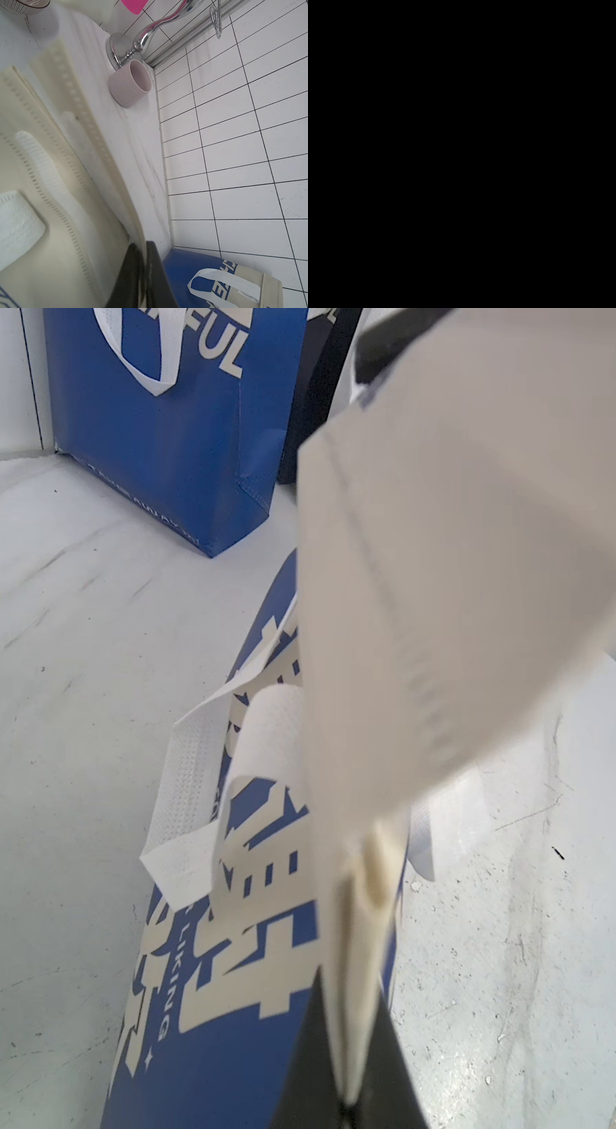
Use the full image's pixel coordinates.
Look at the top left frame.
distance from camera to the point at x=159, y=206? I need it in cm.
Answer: 55.0 cm.
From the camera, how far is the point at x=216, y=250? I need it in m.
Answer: 0.500 m.
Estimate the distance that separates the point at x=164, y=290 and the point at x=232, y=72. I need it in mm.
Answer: 614 mm.
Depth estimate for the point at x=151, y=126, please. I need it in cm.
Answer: 62.0 cm.
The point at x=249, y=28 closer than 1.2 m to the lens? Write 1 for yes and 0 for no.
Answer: 1
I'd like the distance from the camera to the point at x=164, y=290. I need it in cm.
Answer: 6.3 cm.
